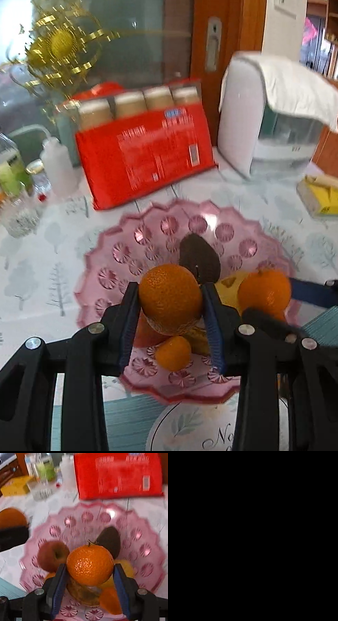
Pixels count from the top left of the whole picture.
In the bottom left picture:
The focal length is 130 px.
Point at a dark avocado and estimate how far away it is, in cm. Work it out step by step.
Location: (109, 543)
Endpoints: (101, 532), (120, 548)
Size in pixels = sqrt((120 - 101)**2 + (548 - 532)**2) = 25 px
Actual size ~ 5.3 cm
Distance from the camera = focal length * actual size / size in pixels = 130 * 5.3 / 25 = 27.6 cm
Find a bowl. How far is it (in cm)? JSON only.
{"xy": [149, 554], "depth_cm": 22.8}
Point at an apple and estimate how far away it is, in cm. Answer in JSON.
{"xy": [52, 555], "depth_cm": 22.0}
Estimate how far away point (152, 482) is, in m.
0.358
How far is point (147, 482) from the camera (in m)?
0.358
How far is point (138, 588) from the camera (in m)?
0.083
